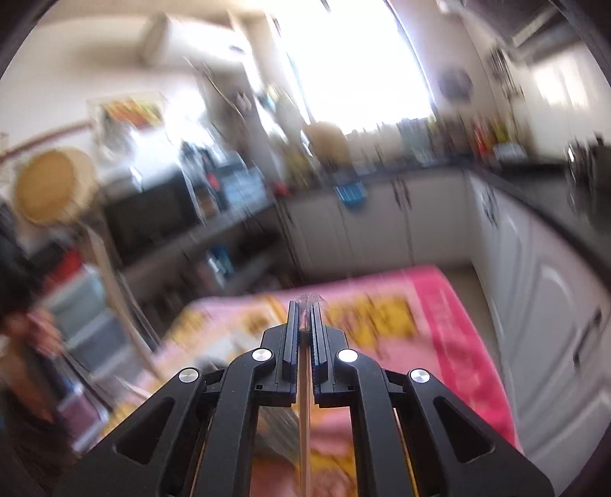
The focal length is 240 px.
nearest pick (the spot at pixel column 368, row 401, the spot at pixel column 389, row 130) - the spot at pixel column 368, row 401
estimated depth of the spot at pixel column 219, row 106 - 1.60 m
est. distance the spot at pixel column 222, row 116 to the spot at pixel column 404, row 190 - 1.53 m
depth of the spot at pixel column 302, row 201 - 1.58 m
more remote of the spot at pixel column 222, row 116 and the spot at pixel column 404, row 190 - the spot at pixel column 222, row 116
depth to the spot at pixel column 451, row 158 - 1.23 m
